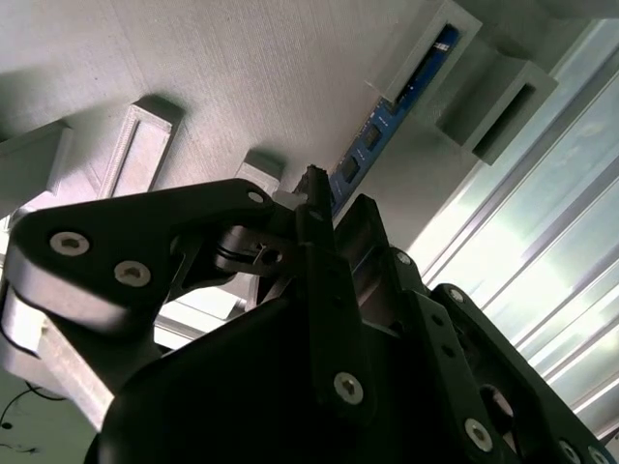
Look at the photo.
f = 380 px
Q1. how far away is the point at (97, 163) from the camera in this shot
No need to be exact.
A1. Around 17 cm.

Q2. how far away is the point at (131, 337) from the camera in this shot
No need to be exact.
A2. Around 7 cm.

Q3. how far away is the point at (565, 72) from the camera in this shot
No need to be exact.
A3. Around 16 cm.

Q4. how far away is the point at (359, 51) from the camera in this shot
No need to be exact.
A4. Around 15 cm.

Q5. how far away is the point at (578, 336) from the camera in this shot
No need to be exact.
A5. Around 23 cm.

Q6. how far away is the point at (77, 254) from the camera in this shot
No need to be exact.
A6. Around 7 cm.

